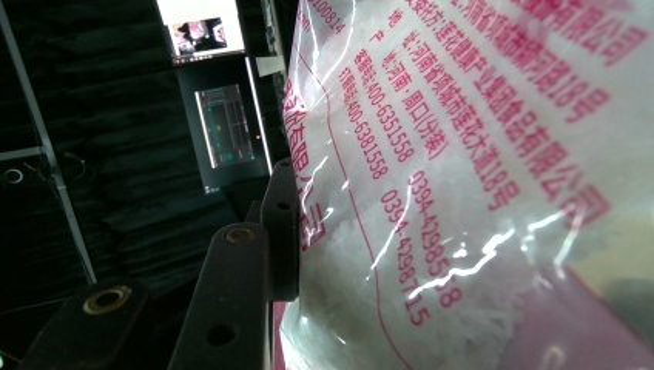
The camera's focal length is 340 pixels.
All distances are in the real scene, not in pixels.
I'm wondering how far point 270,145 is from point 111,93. About 1.07 m.
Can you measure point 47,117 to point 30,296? About 1.15 m.
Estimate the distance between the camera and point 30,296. About 2.12 m.
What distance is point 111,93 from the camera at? About 1.93 m.
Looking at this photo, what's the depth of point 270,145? About 1.64 m.
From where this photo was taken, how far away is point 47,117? About 1.93 m.
